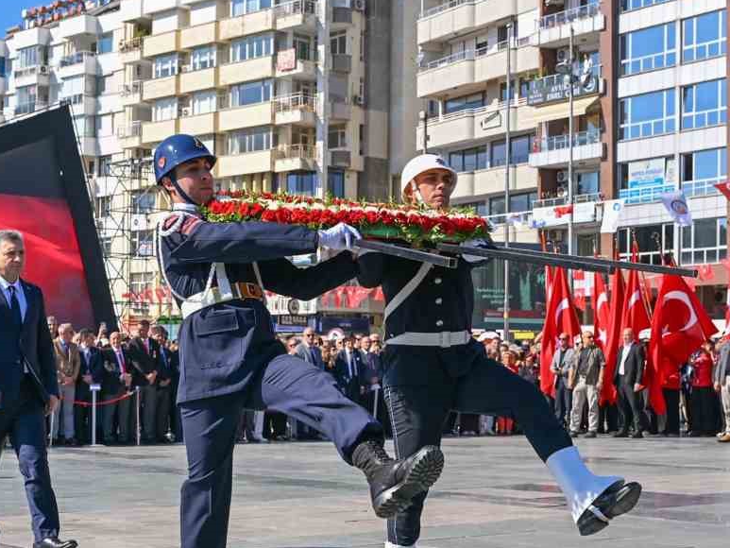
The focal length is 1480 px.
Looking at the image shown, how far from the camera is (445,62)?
75.3 meters

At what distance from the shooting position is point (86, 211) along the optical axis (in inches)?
1345

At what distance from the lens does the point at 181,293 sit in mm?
6636

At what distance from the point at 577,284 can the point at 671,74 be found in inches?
522

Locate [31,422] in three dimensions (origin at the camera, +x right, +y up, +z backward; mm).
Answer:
(-2222, -991, -9714)

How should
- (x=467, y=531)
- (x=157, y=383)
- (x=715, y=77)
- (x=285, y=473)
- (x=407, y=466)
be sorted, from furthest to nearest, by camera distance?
(x=715, y=77) > (x=157, y=383) > (x=285, y=473) > (x=467, y=531) > (x=407, y=466)

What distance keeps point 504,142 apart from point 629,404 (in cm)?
4394

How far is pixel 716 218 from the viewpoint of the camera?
59.3m

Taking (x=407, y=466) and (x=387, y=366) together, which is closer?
(x=407, y=466)

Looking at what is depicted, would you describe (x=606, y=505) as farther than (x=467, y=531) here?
No

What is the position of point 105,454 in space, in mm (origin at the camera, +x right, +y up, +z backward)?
(-3854, -2684, -21677)

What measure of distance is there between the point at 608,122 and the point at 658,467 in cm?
4628

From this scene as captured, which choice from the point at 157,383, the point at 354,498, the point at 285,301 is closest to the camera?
the point at 354,498

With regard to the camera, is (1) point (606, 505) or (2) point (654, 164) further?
(2) point (654, 164)

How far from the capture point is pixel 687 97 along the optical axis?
60.9m

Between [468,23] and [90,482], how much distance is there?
59883 mm

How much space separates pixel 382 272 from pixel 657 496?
25.8 feet

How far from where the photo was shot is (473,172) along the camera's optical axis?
241ft

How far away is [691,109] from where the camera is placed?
60680mm

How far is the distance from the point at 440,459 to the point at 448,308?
1.35 metres

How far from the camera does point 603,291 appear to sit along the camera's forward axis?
32137mm

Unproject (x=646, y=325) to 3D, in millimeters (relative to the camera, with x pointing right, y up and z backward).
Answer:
(5549, -1026, -29554)

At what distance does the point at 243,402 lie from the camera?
6.53m
